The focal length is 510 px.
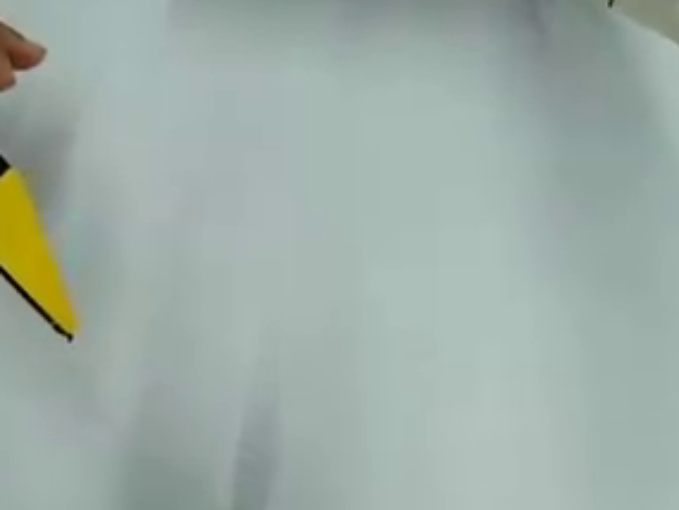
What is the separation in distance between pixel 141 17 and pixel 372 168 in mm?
162

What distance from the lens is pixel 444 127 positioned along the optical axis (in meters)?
0.260

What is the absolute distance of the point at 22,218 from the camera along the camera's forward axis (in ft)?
0.420

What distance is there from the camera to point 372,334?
203 mm

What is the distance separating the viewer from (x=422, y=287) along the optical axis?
0.217m

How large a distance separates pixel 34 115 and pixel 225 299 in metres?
0.143

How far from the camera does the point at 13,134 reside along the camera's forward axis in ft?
0.693

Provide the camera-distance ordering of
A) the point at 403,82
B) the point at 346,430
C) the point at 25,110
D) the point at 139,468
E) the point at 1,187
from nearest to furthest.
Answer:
the point at 1,187 → the point at 139,468 → the point at 346,430 → the point at 25,110 → the point at 403,82

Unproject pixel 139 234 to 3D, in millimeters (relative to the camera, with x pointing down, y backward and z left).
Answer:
(-10, -201, 83)

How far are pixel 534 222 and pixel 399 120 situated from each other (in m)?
0.085

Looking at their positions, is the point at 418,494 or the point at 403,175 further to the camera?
the point at 403,175

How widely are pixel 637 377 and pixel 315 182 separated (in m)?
0.189

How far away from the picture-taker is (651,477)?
0.204m

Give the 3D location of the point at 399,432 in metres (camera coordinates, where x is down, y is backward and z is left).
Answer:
(0.068, -0.188, -0.025)

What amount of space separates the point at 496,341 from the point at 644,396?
9.6 cm

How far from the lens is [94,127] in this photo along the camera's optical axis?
0.220 metres

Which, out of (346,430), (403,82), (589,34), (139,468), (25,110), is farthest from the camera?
(589,34)

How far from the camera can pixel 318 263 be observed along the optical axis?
21.1 centimetres

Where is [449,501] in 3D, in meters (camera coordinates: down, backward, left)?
(0.094, -0.181, -0.047)

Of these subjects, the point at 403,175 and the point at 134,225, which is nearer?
the point at 134,225

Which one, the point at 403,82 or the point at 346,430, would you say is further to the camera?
the point at 403,82

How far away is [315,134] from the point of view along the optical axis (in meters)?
0.240

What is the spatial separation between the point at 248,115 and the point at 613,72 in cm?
28.3
